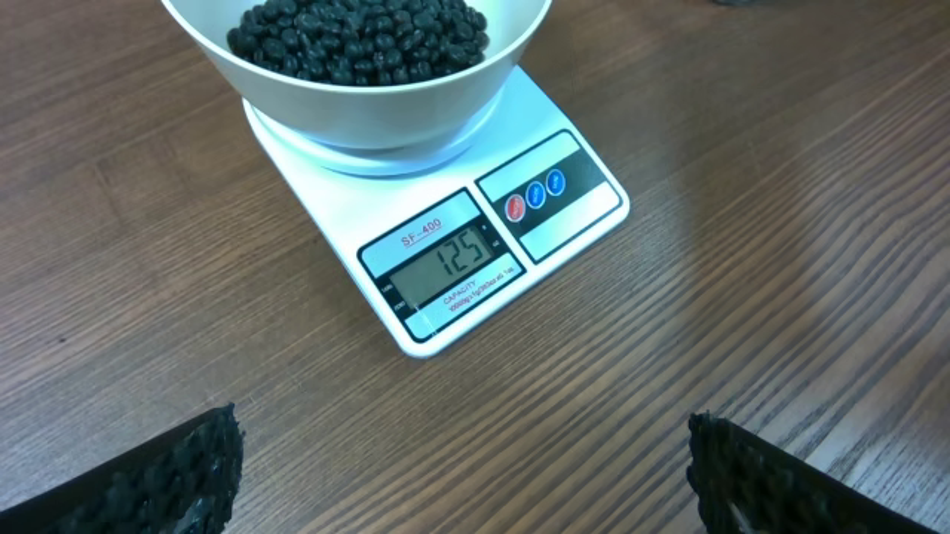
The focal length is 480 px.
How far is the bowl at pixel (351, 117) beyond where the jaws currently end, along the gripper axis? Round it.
12 centimetres
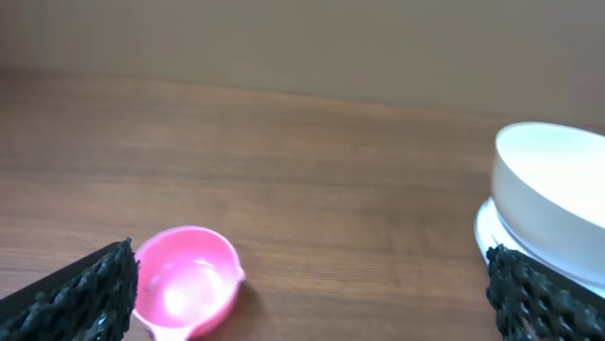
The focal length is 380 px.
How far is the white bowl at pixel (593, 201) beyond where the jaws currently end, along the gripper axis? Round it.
23 centimetres
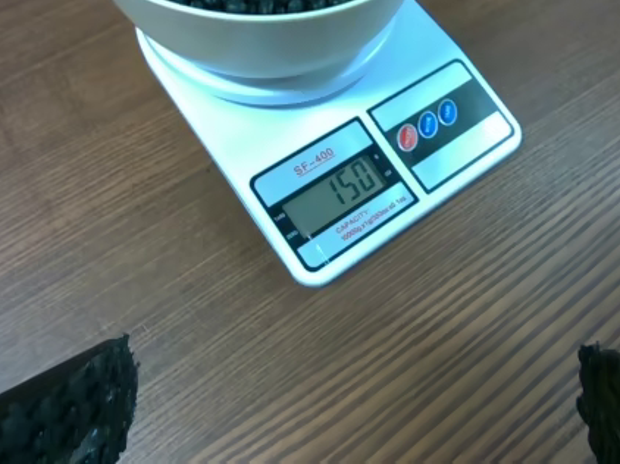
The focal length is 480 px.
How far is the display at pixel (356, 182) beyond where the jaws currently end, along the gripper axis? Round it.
15 centimetres
